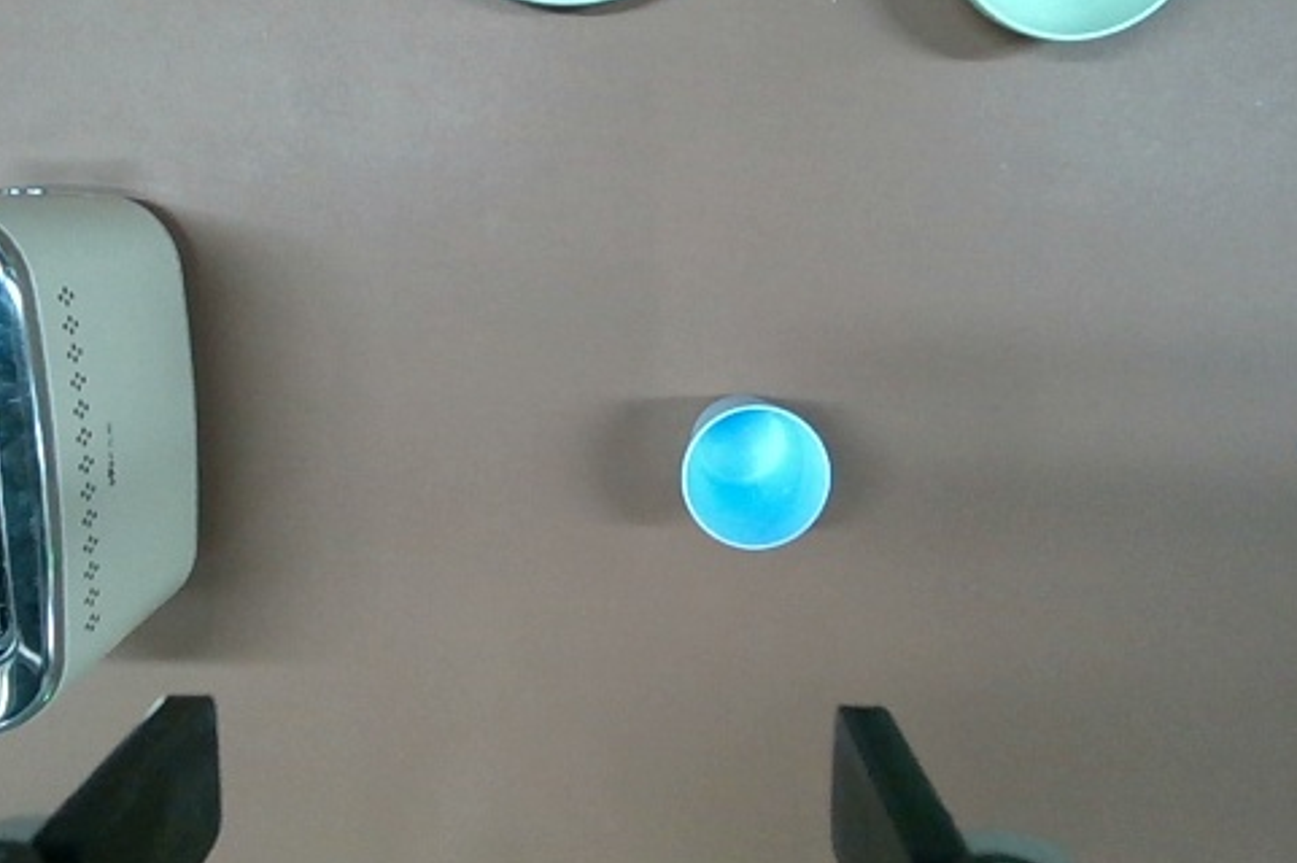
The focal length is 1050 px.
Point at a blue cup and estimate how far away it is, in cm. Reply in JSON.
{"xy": [756, 465], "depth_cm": 60.6}
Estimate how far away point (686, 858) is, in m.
0.67
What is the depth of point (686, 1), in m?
0.58
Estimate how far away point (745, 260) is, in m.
0.61
